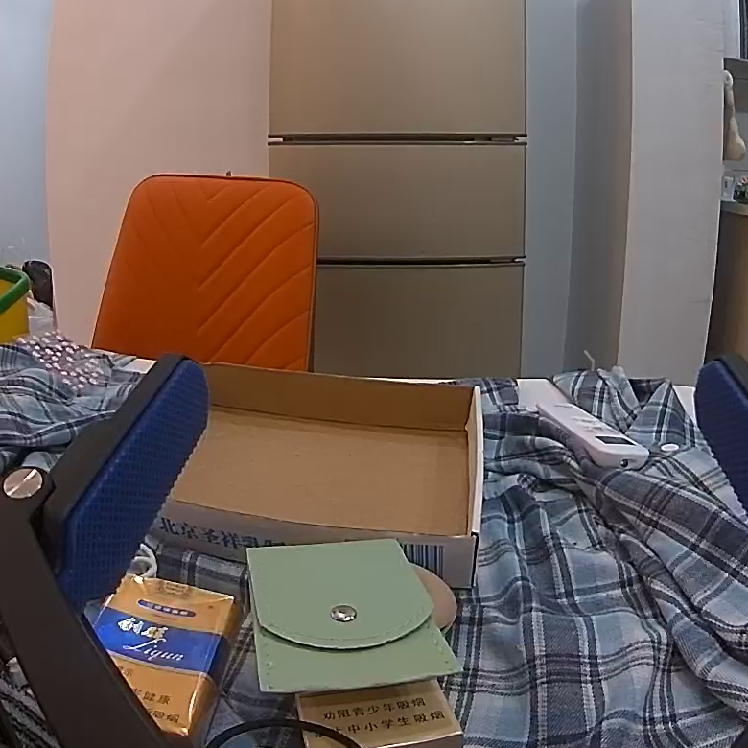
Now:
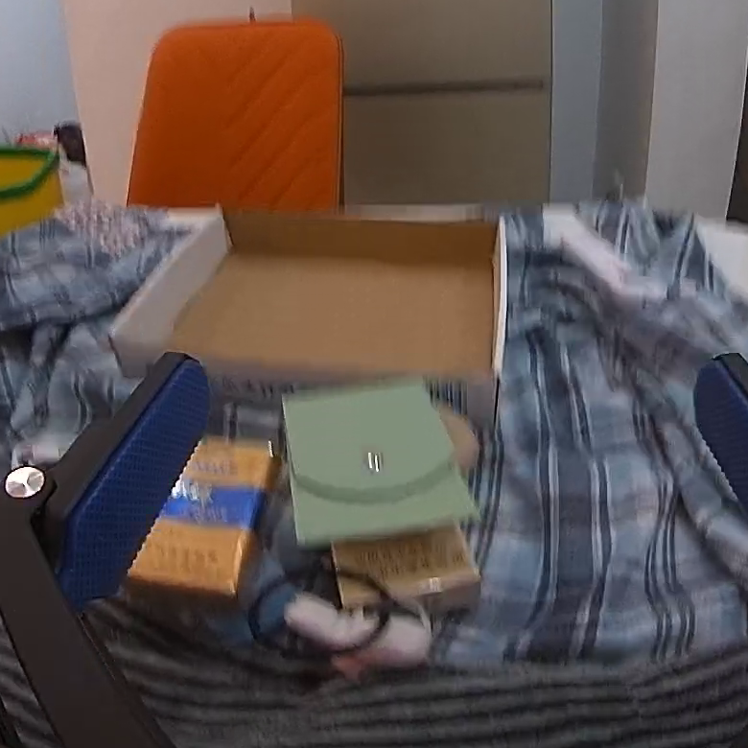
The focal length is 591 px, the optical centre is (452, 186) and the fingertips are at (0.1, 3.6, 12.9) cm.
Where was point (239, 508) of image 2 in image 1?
[196, 655]
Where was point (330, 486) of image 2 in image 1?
[297, 638]
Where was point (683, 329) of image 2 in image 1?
[668, 483]
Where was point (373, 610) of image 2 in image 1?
out of view
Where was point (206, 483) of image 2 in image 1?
[162, 627]
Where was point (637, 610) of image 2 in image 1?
out of view
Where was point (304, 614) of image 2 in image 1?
out of view
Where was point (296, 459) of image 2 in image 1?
[260, 610]
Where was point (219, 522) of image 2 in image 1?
[174, 666]
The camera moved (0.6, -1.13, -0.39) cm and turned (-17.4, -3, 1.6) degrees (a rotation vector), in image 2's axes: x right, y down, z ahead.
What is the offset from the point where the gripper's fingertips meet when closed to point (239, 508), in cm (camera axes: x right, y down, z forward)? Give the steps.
Same point in image 1: (196, 655)
Lens distortion: too large to triangulate
Estimated depth ≈ 20.6 cm
Right of the camera ≈ -8.8 cm
Down from the camera ≈ 13.3 cm
Offset = (right, down, depth) − fingertips = (-8.8, 13.3, 20.6) − (0.1, 3.6, 12.9) = (-8.9, 9.7, 7.7) cm
Between the fingers? no
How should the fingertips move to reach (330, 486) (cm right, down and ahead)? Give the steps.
Same point in image 1: (297, 638)
Lens distortion: too large to triangulate
Estimated depth ≈ 20.7 cm
Right of the camera ≈ -4.8 cm
Down from the camera ≈ 11.8 cm
Offset = (right, down, depth) − fingertips = (-4.8, 11.8, 20.7) − (0.1, 3.6, 12.9) = (-4.9, 8.2, 7.8) cm
Between the fingers? no
